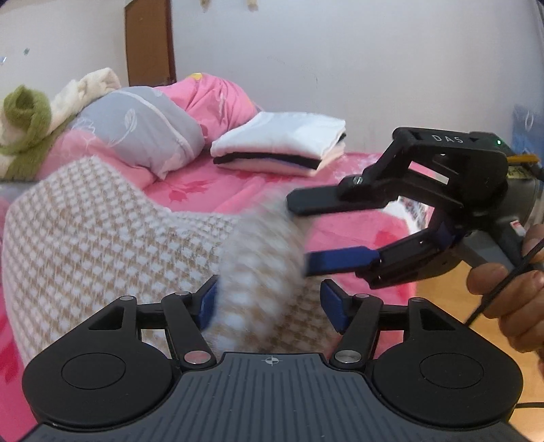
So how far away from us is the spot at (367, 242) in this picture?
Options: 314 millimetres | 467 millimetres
314 millimetres
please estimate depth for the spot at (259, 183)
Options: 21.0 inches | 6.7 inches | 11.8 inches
21.0 inches
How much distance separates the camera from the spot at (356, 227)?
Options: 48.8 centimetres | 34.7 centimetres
34.7 centimetres
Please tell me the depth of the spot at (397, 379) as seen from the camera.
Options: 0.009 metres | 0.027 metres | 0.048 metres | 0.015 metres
0.048 metres
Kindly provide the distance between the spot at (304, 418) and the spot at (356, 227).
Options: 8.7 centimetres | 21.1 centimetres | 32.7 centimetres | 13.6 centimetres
32.7 centimetres
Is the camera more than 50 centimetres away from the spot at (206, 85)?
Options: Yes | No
Yes
